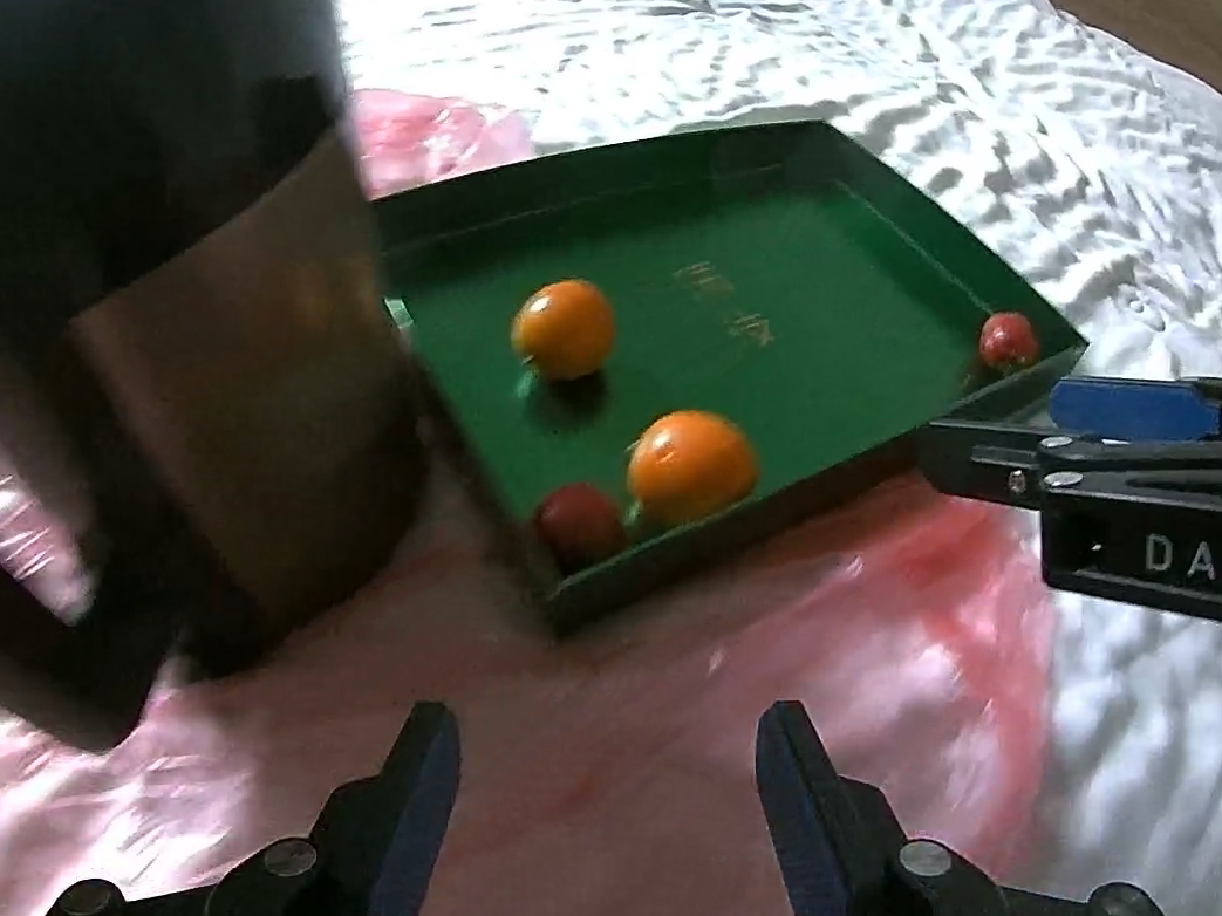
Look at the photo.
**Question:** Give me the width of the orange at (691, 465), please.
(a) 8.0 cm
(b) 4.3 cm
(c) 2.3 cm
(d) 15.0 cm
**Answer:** b

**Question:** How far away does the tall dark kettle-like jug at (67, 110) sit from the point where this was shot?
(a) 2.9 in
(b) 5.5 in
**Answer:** a

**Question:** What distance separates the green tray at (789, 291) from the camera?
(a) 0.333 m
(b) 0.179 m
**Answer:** a

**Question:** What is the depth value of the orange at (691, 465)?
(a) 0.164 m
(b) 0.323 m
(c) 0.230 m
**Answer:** c

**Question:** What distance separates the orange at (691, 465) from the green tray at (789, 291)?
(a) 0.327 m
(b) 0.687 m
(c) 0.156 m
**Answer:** c

